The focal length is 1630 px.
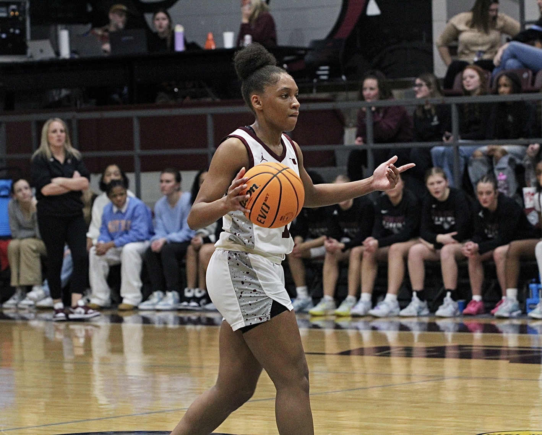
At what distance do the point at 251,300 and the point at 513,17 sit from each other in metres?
15.6

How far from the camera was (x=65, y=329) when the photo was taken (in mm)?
14496

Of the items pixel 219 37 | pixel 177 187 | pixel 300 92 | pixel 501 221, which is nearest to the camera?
pixel 501 221

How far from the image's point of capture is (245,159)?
228 inches

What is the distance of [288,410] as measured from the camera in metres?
5.52

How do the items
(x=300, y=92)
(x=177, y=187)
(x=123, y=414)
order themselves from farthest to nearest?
1. (x=300, y=92)
2. (x=177, y=187)
3. (x=123, y=414)

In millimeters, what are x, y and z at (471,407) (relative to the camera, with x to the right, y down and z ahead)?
(988, 939, 8015)

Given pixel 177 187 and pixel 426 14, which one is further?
pixel 426 14

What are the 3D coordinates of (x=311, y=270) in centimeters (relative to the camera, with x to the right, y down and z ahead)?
(41, 54, 1648)

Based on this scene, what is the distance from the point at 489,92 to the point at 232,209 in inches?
421

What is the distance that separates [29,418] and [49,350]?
4182mm

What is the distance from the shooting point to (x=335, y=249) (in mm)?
15411

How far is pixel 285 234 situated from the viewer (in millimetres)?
5892

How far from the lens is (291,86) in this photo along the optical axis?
5.91 meters

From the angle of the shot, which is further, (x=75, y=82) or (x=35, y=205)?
(x=75, y=82)

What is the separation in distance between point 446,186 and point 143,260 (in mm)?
3799

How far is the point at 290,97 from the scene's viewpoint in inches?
233

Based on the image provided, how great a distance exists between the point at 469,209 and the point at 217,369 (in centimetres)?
507

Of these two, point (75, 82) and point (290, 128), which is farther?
point (75, 82)

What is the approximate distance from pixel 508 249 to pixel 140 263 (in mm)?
4454

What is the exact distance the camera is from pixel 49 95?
2124 centimetres

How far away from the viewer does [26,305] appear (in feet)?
58.2

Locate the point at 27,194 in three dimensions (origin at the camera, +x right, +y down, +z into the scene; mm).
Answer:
(-2661, -248, 17756)
